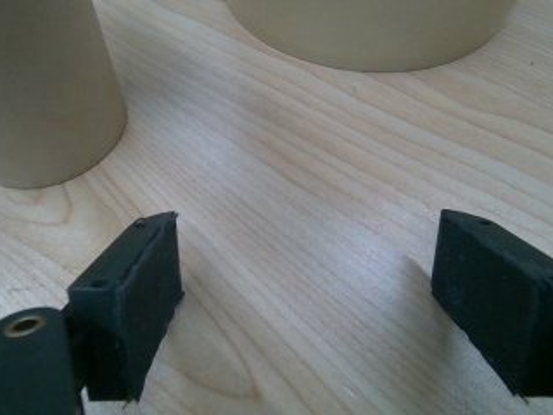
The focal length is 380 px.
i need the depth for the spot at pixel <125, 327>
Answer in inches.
2.4
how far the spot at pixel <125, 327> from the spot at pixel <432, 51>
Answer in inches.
5.5
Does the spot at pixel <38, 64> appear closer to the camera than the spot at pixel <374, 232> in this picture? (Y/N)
Y
